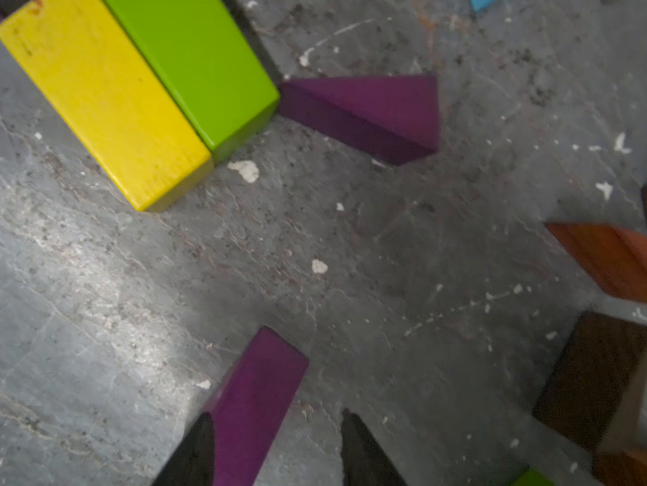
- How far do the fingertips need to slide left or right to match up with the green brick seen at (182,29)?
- left 0.031 meters
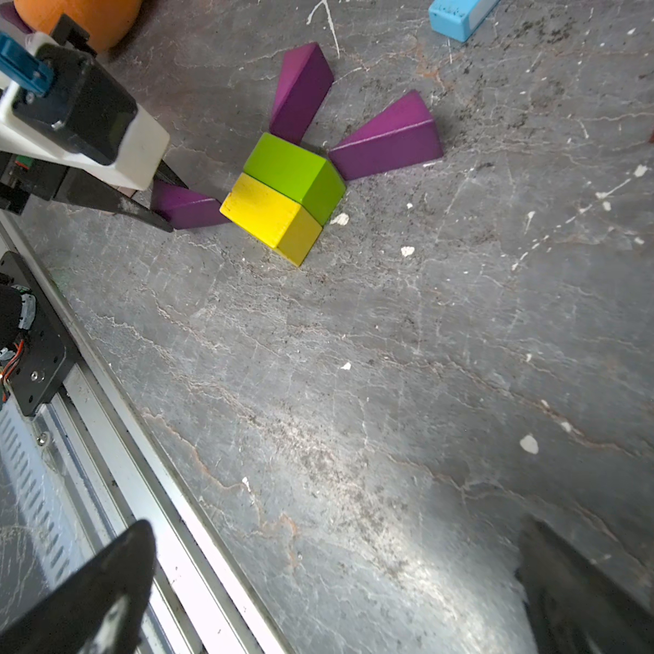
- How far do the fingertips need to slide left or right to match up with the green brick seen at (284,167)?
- left 0.040 meters
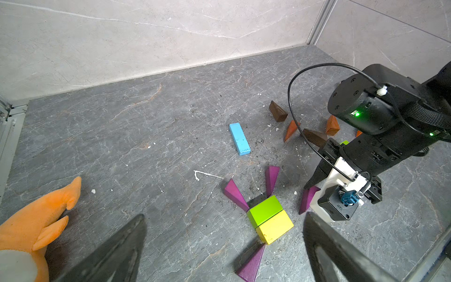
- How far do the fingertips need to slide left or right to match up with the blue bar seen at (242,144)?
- right 0.043 meters
